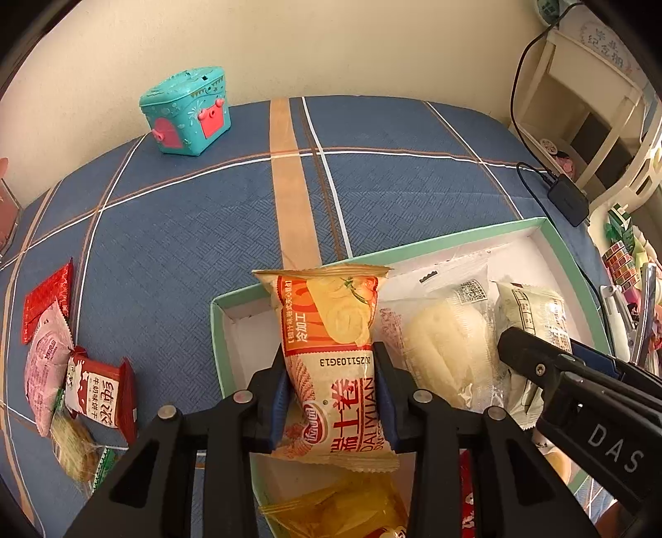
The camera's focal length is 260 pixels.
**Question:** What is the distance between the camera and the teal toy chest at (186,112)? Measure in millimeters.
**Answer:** 170 millimeters

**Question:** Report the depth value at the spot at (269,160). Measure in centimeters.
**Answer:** 20.6 centimeters

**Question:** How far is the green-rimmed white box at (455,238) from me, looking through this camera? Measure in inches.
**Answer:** 6.1 inches

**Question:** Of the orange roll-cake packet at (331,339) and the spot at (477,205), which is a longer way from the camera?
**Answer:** The spot at (477,205)

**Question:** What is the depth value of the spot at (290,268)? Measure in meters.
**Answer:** 0.163 meters

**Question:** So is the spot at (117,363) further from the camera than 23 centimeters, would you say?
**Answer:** No

